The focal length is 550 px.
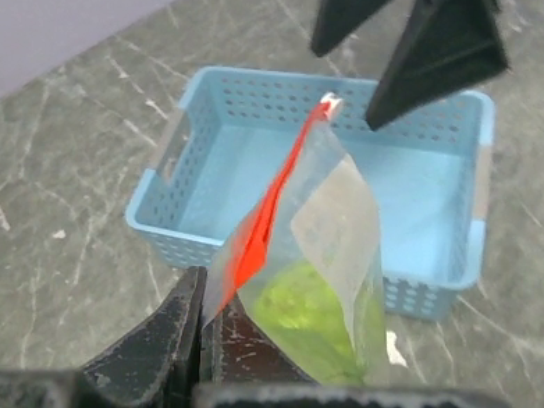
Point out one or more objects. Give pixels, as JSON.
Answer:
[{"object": "red zipper", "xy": [276, 199]}]

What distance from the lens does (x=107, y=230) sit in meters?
0.571

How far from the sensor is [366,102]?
55.4 centimetres

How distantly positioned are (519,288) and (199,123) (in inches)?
13.63

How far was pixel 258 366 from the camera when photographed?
85 mm

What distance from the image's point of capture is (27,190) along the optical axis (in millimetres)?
617

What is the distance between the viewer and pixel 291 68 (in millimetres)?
687

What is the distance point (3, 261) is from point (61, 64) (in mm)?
316

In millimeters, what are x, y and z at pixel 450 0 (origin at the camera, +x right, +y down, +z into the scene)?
(87, -100, 276)

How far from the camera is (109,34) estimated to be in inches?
30.44

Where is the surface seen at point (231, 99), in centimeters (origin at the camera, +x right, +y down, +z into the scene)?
(-4.5, -11.5, 60.2)

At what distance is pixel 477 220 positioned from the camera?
43.5 centimetres

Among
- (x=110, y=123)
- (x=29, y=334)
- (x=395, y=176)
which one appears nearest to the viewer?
(x=29, y=334)

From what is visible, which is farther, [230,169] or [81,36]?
[81,36]

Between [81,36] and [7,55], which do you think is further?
[81,36]

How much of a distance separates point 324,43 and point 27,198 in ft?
1.322

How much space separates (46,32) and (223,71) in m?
0.301

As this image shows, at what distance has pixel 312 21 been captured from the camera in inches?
29.02
